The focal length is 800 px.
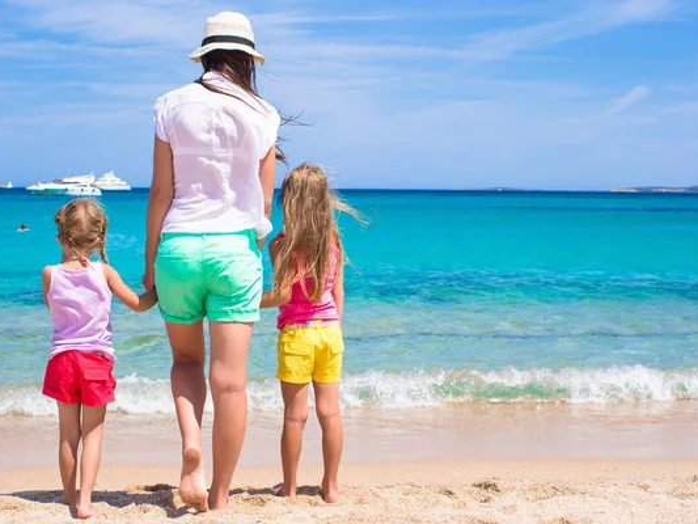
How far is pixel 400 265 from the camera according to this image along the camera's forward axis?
16.3m

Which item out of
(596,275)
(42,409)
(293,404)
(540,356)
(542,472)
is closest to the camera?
(293,404)

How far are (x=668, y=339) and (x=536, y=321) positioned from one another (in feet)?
5.21

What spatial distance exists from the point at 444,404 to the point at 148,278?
371 cm

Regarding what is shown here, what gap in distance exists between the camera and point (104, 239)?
332cm

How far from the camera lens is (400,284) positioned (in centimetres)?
1308

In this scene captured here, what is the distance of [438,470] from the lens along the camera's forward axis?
4590mm

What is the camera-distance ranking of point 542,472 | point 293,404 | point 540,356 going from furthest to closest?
point 540,356, point 542,472, point 293,404

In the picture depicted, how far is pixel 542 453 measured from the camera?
4954 millimetres

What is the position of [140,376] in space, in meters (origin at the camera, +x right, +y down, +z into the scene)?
(-1.79, 0.98, 6.83)

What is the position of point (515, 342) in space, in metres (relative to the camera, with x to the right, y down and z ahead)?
(1.81, 0.88, 8.71)

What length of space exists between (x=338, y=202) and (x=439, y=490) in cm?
151

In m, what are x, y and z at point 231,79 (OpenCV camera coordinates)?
(-0.45, -0.69, 3.02)

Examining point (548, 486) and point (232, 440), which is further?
point (548, 486)

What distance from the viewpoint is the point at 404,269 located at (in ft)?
51.0

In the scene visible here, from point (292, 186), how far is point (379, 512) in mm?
1447

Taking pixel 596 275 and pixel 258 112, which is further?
pixel 596 275

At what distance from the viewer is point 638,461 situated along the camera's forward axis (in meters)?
4.81

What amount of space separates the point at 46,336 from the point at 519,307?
6101mm

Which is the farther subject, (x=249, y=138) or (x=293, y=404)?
(x=293, y=404)

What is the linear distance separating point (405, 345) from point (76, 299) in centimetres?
558

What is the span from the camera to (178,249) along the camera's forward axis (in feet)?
9.56

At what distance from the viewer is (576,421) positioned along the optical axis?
19.0 ft
